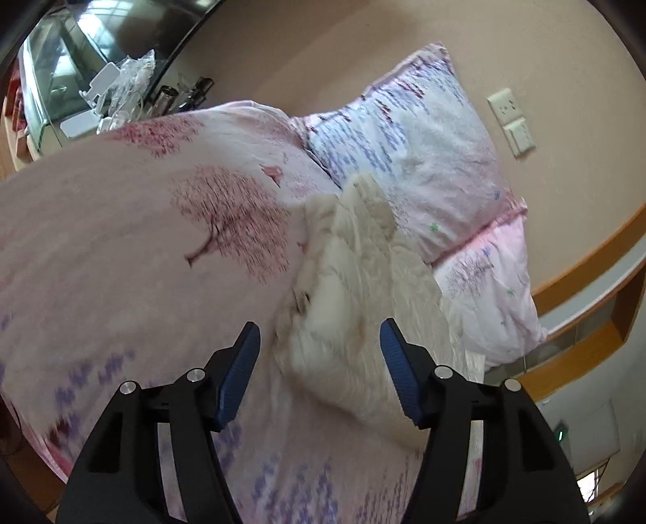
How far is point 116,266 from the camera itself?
105 millimetres

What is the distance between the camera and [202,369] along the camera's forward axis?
75 millimetres

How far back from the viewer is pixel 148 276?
121 mm

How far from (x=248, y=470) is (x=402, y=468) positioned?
8.42 inches

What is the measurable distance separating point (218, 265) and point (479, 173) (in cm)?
54.5

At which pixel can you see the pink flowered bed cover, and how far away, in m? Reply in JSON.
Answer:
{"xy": [120, 262], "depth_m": 0.108}

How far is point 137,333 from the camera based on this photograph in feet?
0.333

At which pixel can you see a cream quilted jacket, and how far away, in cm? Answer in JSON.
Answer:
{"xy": [347, 298], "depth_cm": 14.9}

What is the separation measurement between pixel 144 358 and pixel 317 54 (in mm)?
645

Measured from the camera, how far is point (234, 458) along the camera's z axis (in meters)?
0.104

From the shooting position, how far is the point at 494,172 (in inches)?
17.65

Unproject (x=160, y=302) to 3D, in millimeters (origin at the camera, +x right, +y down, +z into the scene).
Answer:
(-93, 23, 121)

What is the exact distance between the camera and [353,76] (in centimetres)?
45.5

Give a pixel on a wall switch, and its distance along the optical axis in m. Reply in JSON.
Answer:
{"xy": [513, 121], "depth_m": 0.414}

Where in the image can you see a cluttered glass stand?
[101,92]

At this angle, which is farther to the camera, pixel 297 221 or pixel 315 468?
pixel 297 221

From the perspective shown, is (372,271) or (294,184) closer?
(372,271)

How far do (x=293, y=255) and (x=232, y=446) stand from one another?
18.4 cm

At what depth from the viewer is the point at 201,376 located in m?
0.071

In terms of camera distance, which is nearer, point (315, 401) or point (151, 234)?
point (151, 234)

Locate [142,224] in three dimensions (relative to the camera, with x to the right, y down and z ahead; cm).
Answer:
(-11.5, -2.5, 12.9)
